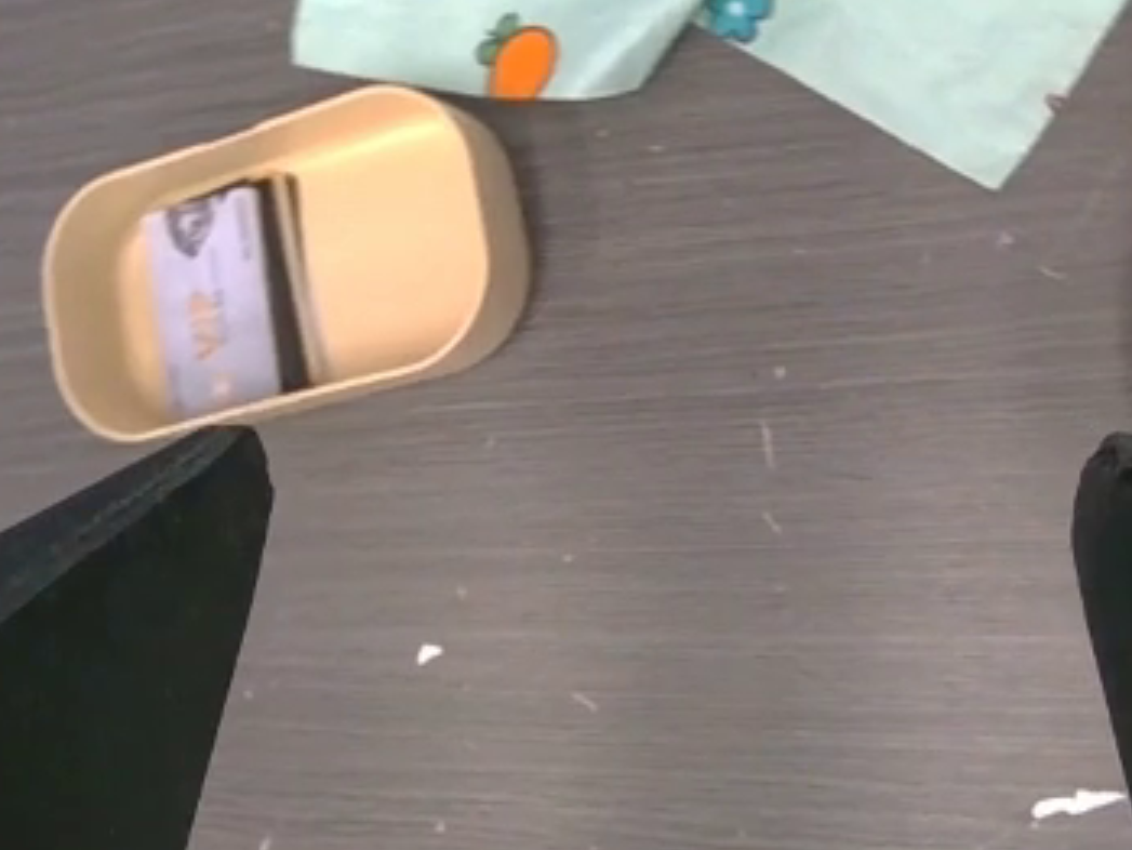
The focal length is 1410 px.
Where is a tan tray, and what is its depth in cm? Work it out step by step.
Location: (403, 176)
Endpoints: (247, 132), (317, 402)
Span in the image = √((317 - 247)² + (402 - 132)²) = 279 px
Actual span ≈ 10.5 cm
Depth = focal length × actual span / span in the image = 1410 × 10.5 / 279 = 53.1 cm
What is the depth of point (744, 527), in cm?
48.0
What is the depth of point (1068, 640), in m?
0.44
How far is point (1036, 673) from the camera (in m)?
0.45
